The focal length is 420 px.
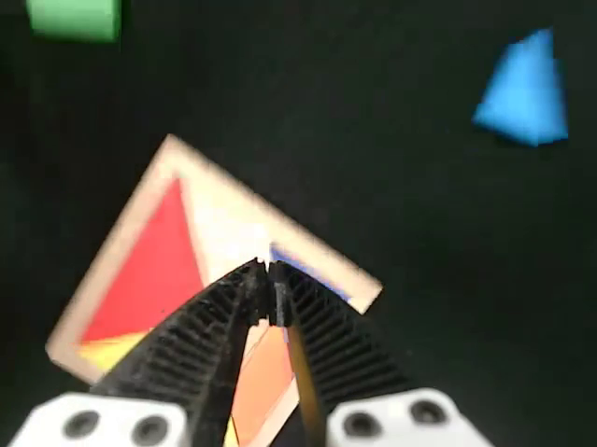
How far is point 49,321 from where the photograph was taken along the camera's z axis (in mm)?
213

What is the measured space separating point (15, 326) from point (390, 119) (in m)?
0.212

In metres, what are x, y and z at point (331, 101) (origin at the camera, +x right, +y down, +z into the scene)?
(0.015, -0.058, 0.200)

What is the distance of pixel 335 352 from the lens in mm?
95

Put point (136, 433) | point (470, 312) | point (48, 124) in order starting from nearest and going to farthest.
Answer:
point (136, 433) < point (48, 124) < point (470, 312)

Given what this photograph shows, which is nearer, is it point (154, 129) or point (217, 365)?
point (217, 365)

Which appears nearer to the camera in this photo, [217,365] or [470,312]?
[217,365]

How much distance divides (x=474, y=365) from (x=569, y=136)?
12.5 centimetres

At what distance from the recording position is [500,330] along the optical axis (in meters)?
0.225

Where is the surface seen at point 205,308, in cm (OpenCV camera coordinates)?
(-2.4, 2.2, 10.8)

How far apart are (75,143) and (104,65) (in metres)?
0.038

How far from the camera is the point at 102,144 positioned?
19.8 cm

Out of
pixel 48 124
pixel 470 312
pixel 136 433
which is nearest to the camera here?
pixel 136 433

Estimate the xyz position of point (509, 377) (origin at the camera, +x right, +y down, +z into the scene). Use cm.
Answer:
(11.3, 8.2, 23.1)

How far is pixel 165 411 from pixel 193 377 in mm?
11

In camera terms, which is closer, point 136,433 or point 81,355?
point 136,433

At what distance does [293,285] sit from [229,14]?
133mm

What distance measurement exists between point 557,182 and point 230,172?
16.1cm

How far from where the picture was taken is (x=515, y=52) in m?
0.198

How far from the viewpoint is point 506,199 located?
8.35 inches

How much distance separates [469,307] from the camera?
0.222 meters

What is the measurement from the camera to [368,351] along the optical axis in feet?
0.313

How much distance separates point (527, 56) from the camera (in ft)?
0.652
